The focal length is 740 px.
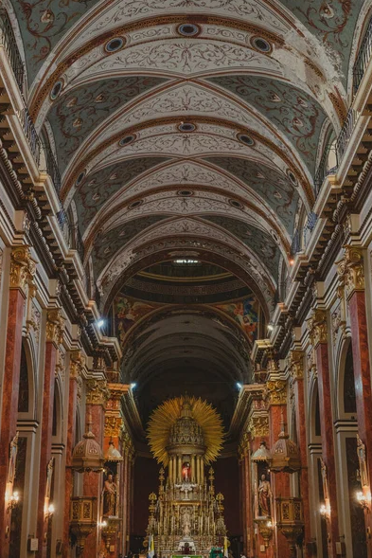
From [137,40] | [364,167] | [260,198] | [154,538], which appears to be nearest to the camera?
[364,167]

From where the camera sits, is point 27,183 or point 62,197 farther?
point 62,197

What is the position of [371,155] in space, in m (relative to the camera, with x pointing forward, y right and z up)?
(10.80, 2.70, 1.79)

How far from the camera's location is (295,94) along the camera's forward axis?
14.3 metres

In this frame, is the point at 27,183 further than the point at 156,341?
No

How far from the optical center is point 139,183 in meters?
19.2

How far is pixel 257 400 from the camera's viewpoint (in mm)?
26267

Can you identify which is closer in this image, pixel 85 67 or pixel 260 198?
pixel 85 67

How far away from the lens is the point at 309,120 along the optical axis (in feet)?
48.5

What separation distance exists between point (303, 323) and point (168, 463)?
67.2 feet

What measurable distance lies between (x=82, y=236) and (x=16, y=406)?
26.7 ft

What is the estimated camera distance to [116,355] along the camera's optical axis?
79.5 ft

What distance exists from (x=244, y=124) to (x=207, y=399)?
27.1 metres

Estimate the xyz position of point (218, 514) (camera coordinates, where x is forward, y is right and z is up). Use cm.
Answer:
(3372, 146, -1070)

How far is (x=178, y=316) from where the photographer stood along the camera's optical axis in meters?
32.1

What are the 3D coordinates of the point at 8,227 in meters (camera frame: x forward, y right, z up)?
(11.59, -2.78, 0.80)

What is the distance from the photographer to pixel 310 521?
16.8 metres

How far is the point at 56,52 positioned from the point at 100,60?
131cm

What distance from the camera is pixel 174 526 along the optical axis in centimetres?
3254

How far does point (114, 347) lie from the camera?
2288cm

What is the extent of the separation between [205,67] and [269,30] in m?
2.12

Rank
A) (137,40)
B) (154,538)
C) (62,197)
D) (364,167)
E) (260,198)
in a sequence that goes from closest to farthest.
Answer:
(364,167) → (137,40) → (62,197) → (260,198) → (154,538)

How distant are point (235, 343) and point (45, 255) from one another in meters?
18.4
